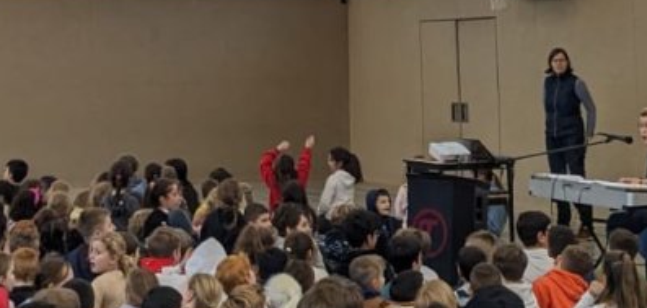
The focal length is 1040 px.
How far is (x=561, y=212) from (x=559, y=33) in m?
1.80

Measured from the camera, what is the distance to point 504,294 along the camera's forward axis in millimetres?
4028

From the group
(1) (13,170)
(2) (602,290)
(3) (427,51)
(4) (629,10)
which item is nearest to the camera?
(2) (602,290)

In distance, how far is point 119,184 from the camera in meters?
7.36

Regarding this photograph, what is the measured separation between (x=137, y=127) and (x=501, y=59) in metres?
4.16

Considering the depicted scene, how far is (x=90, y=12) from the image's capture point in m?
11.7

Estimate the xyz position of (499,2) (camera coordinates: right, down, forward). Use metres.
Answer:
(1.75, -1.51, 10.39)

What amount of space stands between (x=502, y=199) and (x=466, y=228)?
3.89 ft

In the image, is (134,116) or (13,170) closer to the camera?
(13,170)

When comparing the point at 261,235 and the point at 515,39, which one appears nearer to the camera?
the point at 261,235

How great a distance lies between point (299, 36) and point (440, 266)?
19.5 feet

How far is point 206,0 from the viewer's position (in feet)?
39.4

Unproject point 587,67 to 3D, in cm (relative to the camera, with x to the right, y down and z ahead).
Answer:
(247, -81, 983)

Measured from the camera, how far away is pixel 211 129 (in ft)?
39.7

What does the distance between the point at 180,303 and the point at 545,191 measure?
165 inches

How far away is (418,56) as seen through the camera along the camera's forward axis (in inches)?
456

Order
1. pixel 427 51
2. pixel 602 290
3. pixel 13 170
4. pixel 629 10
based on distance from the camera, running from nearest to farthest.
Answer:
pixel 602 290 < pixel 13 170 < pixel 629 10 < pixel 427 51

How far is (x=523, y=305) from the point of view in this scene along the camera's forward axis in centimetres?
411

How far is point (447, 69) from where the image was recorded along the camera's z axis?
36.9 feet

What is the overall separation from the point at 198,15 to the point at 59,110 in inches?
75.6

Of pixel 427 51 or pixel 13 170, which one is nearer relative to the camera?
pixel 13 170

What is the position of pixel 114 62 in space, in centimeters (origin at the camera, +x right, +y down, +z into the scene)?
(-238, -104, 1176)

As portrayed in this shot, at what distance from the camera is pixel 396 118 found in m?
12.0
